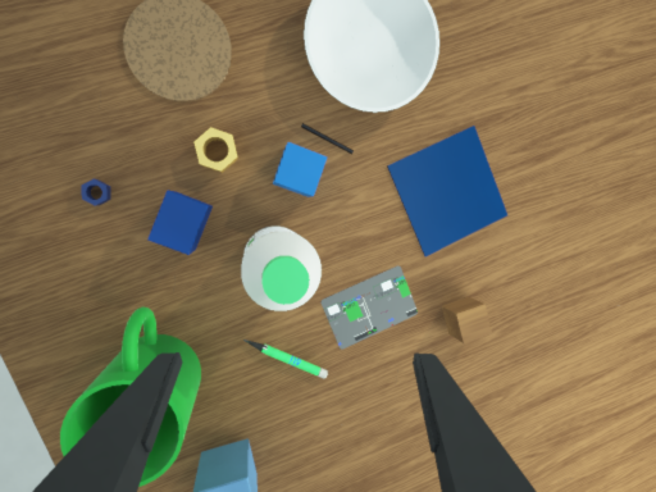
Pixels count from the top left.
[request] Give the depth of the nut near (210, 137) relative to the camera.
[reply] 346mm
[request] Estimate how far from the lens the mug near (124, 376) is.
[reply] 278mm
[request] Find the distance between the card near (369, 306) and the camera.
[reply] 402mm
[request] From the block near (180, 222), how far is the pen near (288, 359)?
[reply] 161mm
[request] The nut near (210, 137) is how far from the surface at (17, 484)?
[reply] 1493mm
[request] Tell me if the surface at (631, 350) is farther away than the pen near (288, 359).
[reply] Yes
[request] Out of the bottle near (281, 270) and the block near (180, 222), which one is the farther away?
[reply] The block
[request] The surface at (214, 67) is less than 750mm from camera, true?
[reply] Yes
